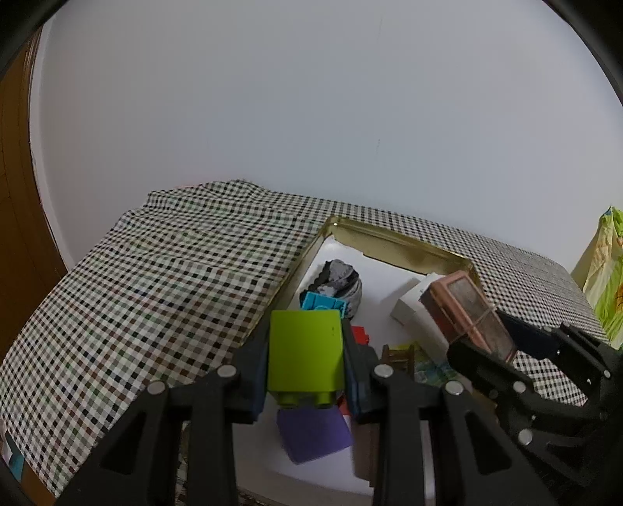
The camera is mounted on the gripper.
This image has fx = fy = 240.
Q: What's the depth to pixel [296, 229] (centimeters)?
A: I'd estimate 34.0 cm.
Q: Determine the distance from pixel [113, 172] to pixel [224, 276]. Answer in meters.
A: My estimate is 0.581 m.
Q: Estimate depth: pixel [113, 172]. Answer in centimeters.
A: Close to 47.7 cm.
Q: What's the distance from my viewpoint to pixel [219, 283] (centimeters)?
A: Somewhere near 23.8 cm.
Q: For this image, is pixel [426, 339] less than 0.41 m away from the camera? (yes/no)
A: Yes.
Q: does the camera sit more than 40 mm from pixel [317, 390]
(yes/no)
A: Yes.
